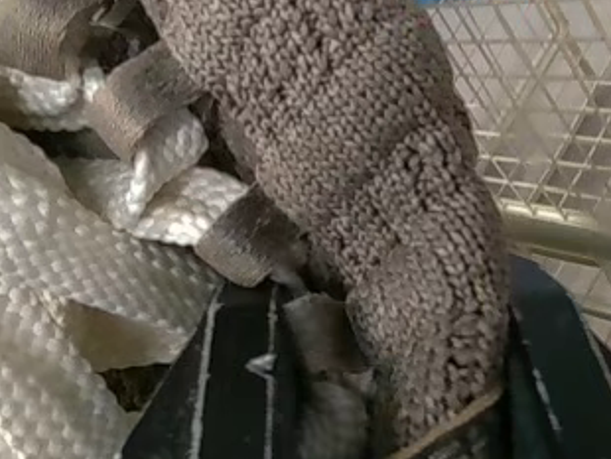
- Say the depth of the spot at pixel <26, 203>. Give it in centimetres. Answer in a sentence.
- The spot at pixel <26, 203> appears at a camera distance of 8.1 centimetres.
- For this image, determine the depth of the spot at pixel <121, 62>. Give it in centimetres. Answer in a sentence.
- The range from the camera to the spot at pixel <121, 62> is 8.5 centimetres.
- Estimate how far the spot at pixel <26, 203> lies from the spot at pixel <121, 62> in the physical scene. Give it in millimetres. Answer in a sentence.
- The estimated distance from the spot at pixel <26, 203> to the spot at pixel <121, 62> is 19 millimetres.
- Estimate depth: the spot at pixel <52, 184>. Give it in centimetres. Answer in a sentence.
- The camera sees the spot at pixel <52, 184> at a depth of 8.4 centimetres.
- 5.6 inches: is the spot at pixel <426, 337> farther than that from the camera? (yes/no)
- No.
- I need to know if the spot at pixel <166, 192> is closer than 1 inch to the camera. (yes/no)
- No.
